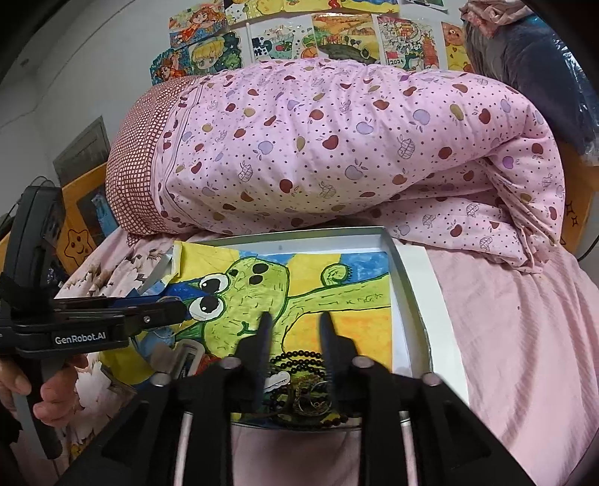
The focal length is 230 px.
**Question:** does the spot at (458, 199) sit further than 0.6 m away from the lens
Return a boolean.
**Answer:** False

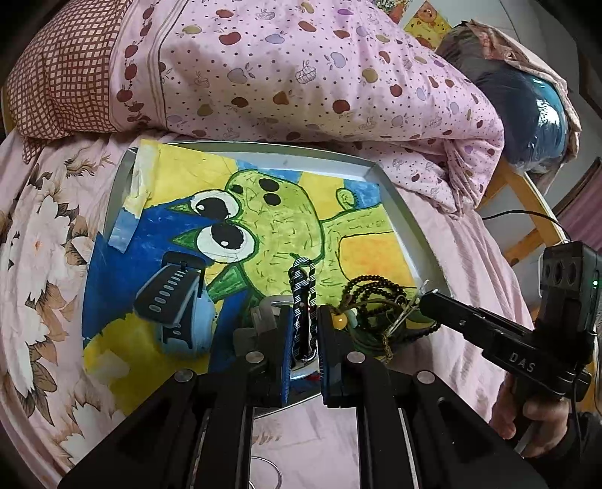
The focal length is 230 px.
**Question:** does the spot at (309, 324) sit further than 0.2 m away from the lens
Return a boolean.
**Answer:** False

